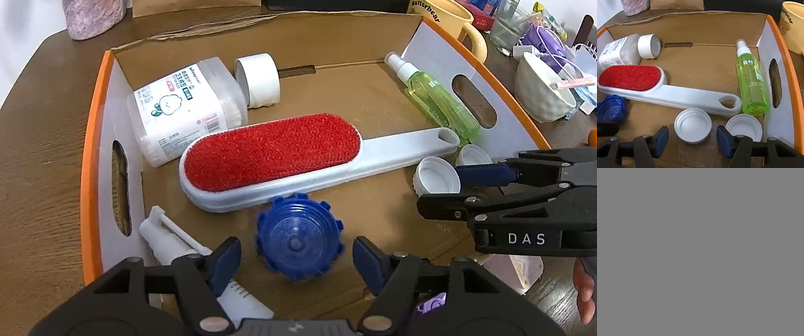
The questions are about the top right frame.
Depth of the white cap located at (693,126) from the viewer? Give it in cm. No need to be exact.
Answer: approx. 15cm
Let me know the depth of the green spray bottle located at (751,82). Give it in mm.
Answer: approx. 174mm
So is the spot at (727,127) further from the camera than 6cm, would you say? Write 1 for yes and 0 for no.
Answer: 1
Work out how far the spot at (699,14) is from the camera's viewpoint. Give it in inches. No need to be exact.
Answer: approx. 9in
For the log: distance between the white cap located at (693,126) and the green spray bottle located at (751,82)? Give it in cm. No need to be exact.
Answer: approx. 9cm
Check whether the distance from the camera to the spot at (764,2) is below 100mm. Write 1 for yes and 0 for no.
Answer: 0
